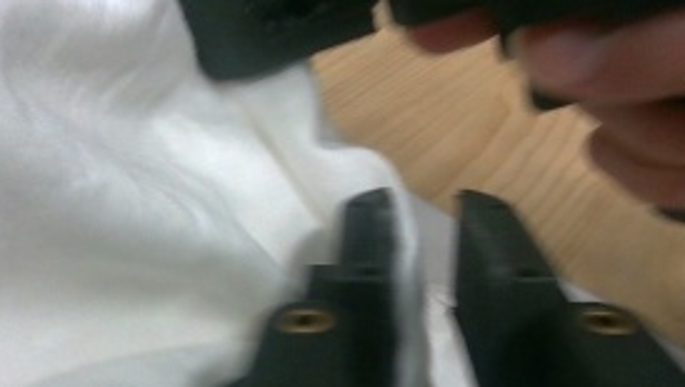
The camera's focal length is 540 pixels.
Is the camera closer to the spot at pixel 441,66 than to the spot at pixel 598,338?
1) Yes
2) No
Answer:
2) No
What's the depth of the spot at pixel 511,273 in this frame?
1) 4 cm
2) 8 cm
3) 14 cm
4) 25 cm
Answer:
2) 8 cm
need distance the spot at pixel 441,66 to the spot at pixel 511,273
1) 25 cm
2) 4 cm
3) 14 cm
4) 8 cm
Answer:
1) 25 cm
how far away is the spot at pixel 633,233 from the camera in this shot
1) 15 cm
2) 24 cm
Answer:
2) 24 cm
Looking at this photo, what's the depth of the spot at pixel 546,273?
1) 8 cm
2) 13 cm
3) 21 cm
Answer:
1) 8 cm
